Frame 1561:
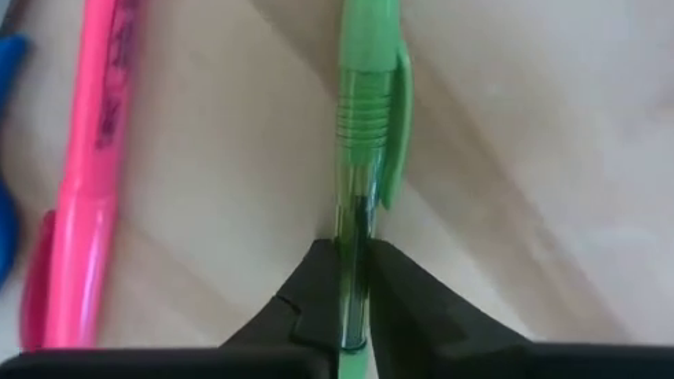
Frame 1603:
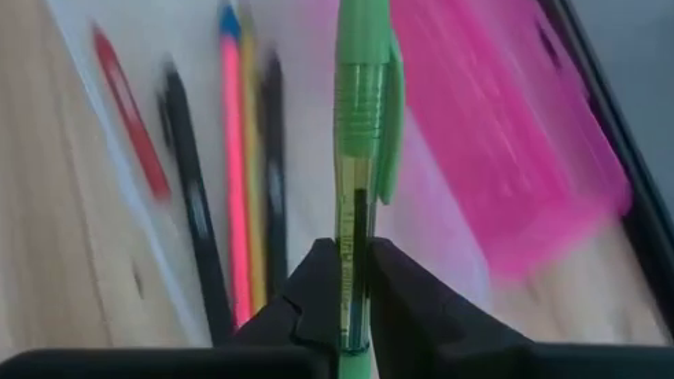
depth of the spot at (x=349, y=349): 9.8 cm
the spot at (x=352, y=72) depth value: 9.1 cm
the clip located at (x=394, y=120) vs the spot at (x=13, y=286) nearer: the clip located at (x=394, y=120)
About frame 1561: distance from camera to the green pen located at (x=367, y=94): 8.4 cm
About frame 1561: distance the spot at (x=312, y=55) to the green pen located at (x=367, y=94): 1.2 cm
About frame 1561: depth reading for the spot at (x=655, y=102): 9.5 cm
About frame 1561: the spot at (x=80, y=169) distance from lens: 8.0 cm
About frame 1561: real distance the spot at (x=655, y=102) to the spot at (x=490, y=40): 3.9 cm
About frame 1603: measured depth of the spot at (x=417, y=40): 28.6 cm
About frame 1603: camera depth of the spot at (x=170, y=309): 18.9 cm
